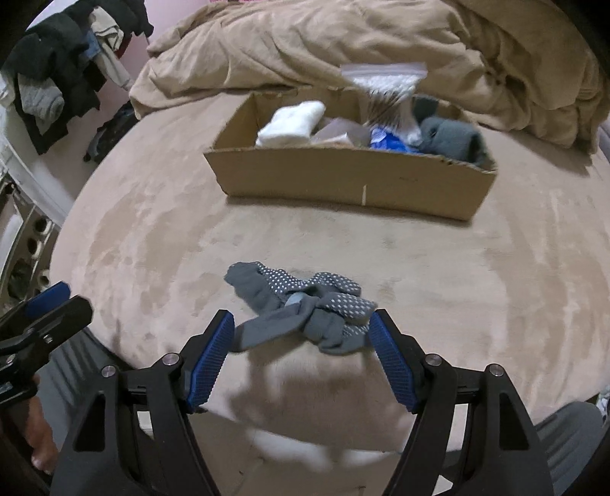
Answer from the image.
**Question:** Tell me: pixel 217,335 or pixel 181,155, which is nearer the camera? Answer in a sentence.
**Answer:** Out of pixel 217,335 and pixel 181,155, closest to the camera is pixel 217,335.

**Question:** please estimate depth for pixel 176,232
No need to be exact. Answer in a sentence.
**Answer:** From where the picture was taken, pixel 176,232 is about 23 cm away.

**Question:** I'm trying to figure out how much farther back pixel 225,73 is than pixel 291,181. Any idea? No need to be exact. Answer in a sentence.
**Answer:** The front-to-back separation from pixel 291,181 back to pixel 225,73 is 17 cm.

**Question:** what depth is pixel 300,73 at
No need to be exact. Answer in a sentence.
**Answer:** Pixel 300,73 lies at roughly 32 cm from the camera.

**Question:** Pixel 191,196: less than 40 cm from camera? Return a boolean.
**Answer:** True

